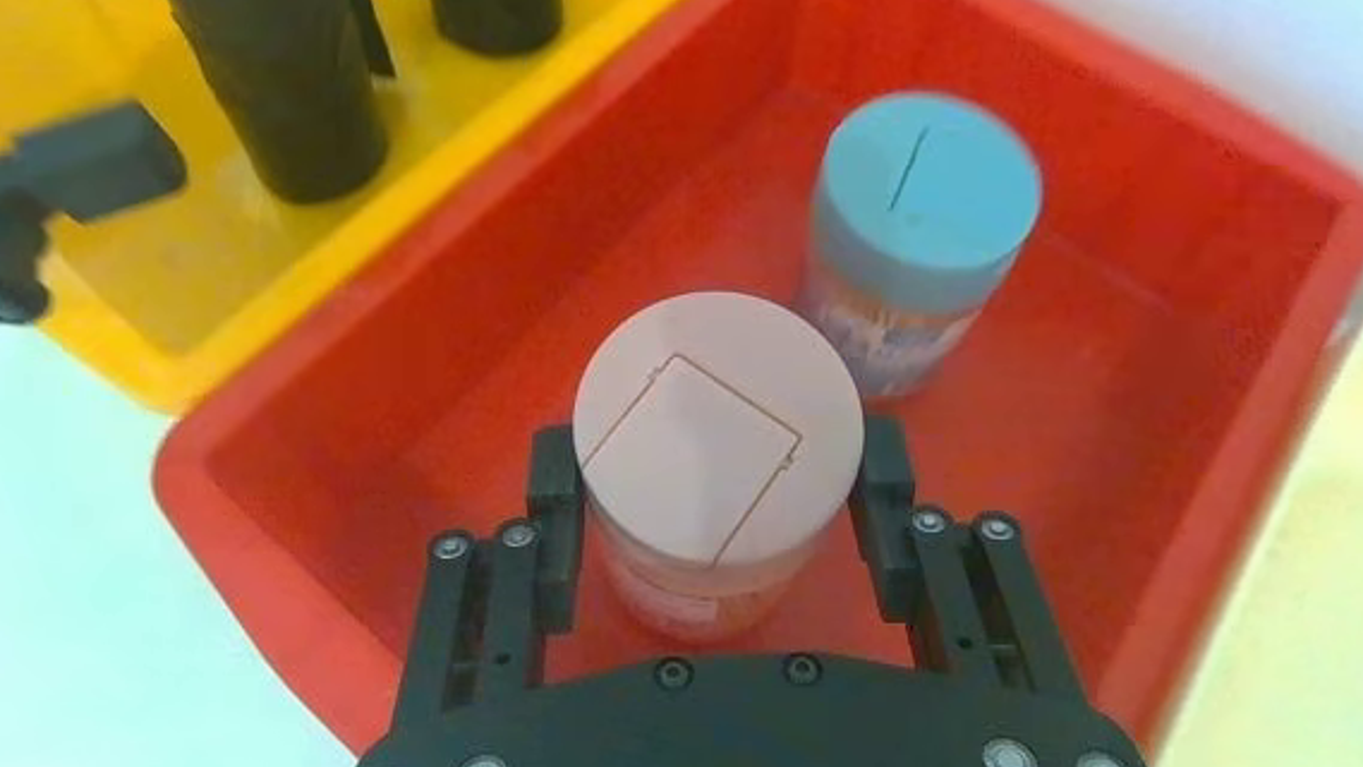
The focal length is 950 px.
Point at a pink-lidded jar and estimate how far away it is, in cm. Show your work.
Position in the image: (691, 451)
Opposite edges: (603, 521), (842, 358)
Size in the image = sqrt((842 - 603)^2 + (521 - 358)^2) = 289 px
Real size: about 4.9 cm
Depth = focal length * real size / size in the image = 950 * 4.9 / 289 = 16.1 cm
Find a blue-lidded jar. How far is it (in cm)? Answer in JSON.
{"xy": [930, 221], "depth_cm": 20.3}
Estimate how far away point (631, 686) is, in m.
0.110
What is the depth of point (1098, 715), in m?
0.105
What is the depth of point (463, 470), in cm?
25.5
